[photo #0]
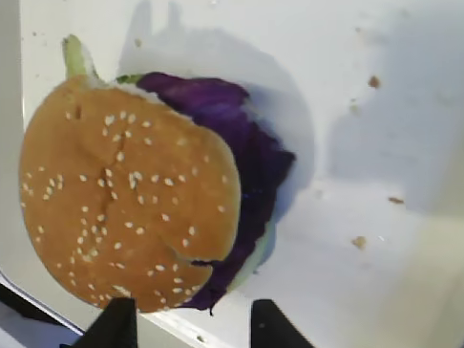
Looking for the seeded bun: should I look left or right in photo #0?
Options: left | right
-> left
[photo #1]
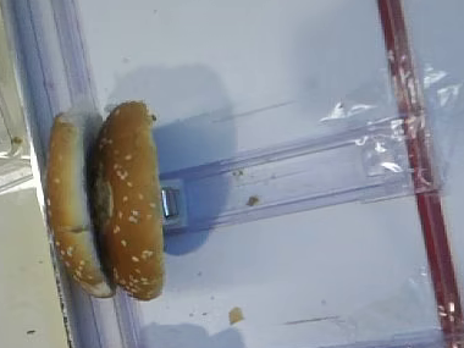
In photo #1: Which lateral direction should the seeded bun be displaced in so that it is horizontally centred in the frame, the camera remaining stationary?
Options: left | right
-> right
